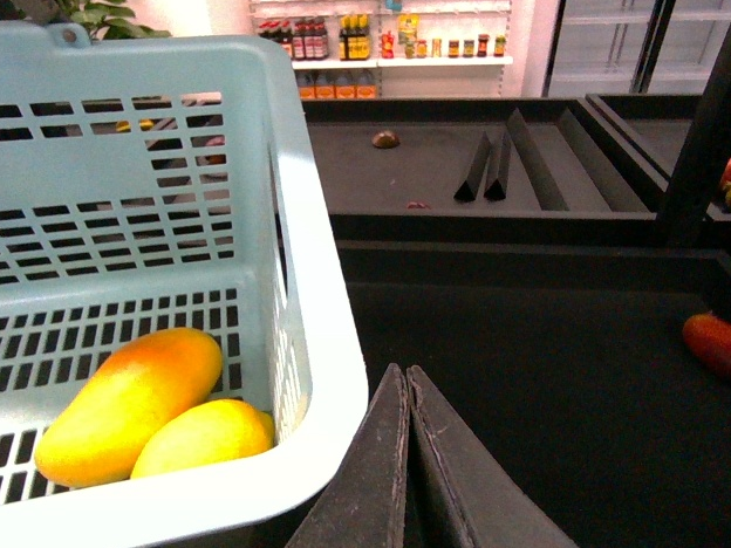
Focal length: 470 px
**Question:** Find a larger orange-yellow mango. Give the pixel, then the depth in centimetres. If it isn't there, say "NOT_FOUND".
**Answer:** x=131, y=401, 28.1 cm

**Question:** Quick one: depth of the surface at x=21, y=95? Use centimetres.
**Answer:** 28.3 cm.

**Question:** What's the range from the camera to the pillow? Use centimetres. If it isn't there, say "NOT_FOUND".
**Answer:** NOT_FOUND

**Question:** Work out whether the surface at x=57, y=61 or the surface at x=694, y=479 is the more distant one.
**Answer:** The surface at x=694, y=479.

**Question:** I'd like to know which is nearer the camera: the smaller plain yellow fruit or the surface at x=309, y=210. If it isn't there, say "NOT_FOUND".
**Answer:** The surface at x=309, y=210.

